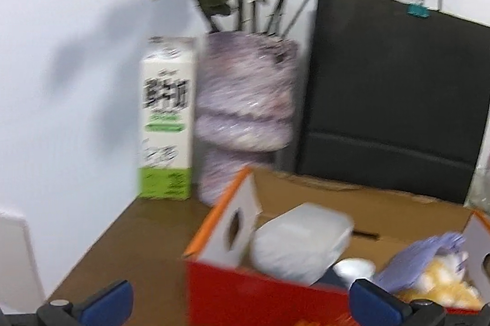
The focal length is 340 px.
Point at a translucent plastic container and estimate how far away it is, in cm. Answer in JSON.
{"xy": [296, 246], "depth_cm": 28.0}
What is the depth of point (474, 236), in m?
0.38
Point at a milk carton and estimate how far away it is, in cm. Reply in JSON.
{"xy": [167, 65], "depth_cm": 41.9}
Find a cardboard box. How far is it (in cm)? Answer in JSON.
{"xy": [231, 297], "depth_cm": 24.3}
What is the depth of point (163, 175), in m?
0.48
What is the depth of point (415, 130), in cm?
40.6
